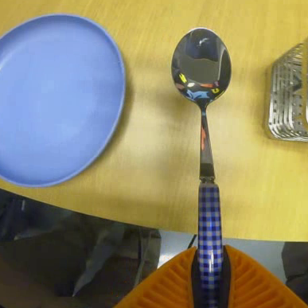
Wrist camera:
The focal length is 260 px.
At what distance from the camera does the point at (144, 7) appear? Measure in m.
0.279m
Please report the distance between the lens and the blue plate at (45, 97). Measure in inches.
11.2in
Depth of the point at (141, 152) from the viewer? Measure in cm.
28.7cm
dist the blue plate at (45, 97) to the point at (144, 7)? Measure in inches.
6.8in
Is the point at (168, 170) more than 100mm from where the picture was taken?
yes
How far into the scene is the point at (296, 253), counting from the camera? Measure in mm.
980mm
